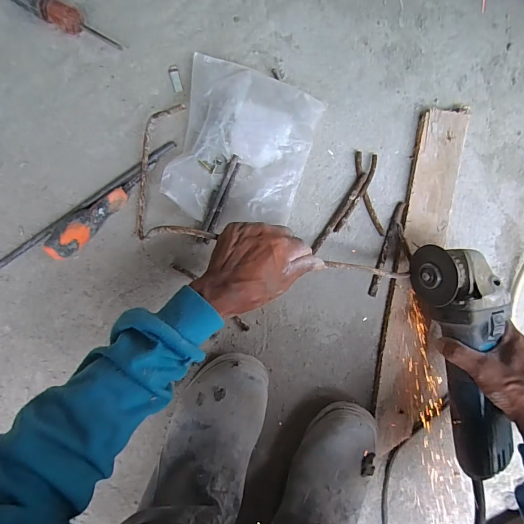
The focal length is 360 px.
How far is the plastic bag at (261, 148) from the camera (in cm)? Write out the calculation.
Edges: (263, 74), (221, 226)
Physical span ≈ 19.9 cm
Span in pixels = √((263 − 221)² + (226 − 74)²) = 158 px
Depth = focal length × physical span ÷ span in pixels = 360 × 19.9 ÷ 158 = 45.3 cm
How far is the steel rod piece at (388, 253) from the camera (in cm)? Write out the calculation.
Edges: (403, 201), (374, 297)
Physical span ≈ 13.5 cm
Span in pixels = √((403 − 374)² + (297 − 201)²) = 100 px
Depth = focal length × physical span ÷ span in pixels = 360 × 13.5 ÷ 100 = 48.6 cm
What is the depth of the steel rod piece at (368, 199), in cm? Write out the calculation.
Edges: (372, 154), (381, 236)
Physical span ≈ 11.1 cm
Span in pixels = √((381 − 372)² + (236 − 154)²) = 82 px
Depth = focal length × physical span ÷ span in pixels = 360 × 11.1 ÷ 82 = 48.7 cm
